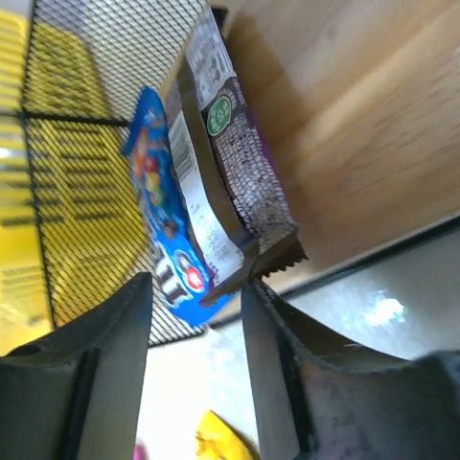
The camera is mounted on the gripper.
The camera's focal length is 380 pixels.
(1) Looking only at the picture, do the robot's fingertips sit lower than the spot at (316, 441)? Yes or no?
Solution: No.
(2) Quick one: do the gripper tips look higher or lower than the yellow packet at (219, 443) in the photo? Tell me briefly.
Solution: In the photo, the gripper tips appear higher than the yellow packet at (219, 443).
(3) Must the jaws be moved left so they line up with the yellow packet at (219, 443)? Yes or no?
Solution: No
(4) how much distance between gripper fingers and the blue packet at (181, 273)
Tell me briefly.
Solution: 0.054 m in a straight line.
